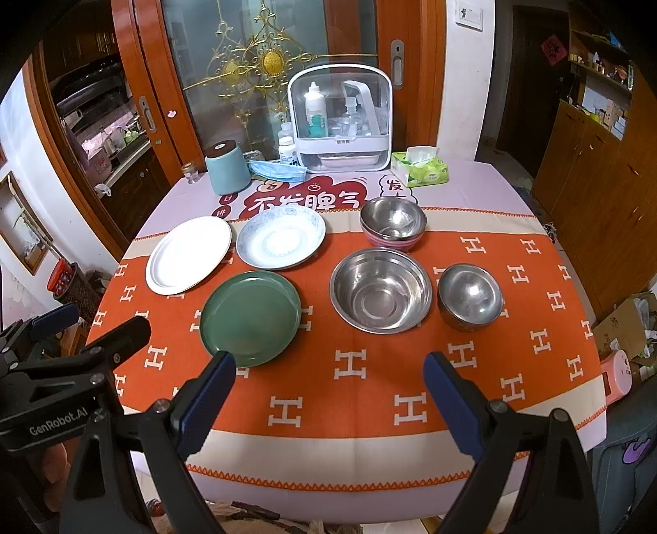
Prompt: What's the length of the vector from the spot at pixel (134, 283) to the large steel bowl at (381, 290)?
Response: About 56.4 centimetres.

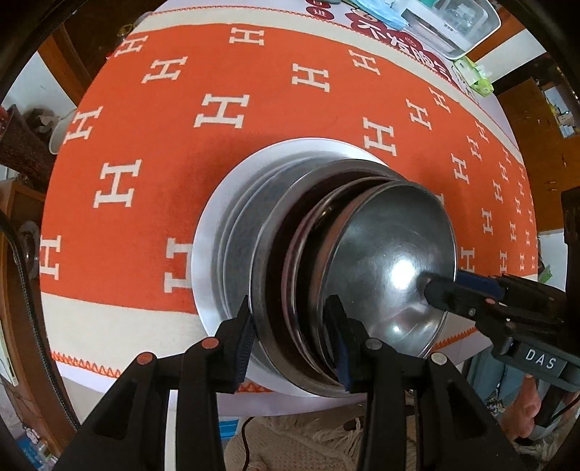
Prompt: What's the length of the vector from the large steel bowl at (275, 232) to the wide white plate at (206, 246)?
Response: About 6.6 centimetres.

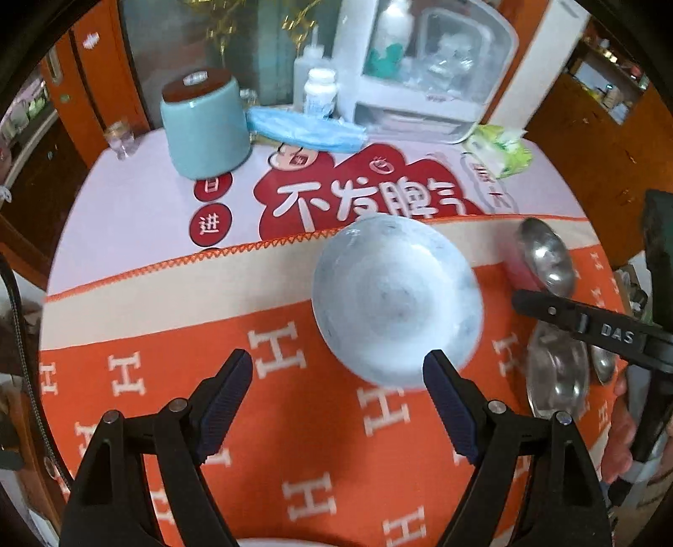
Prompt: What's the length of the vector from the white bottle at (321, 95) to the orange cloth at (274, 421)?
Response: About 41.8 centimetres.

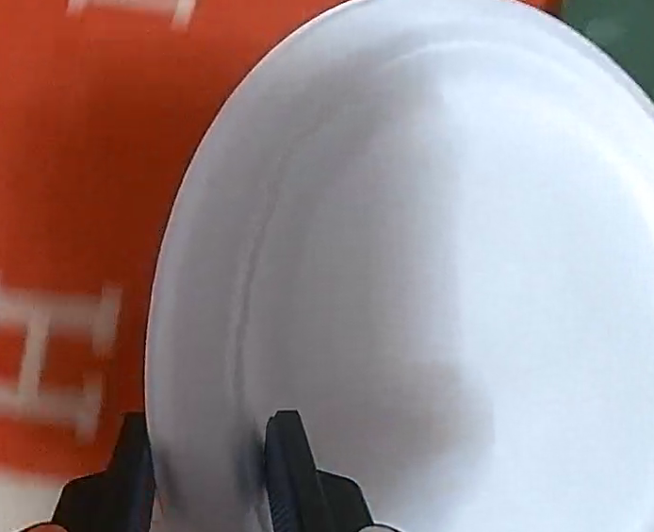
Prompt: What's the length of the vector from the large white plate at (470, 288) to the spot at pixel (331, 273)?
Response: About 4.6 centimetres.

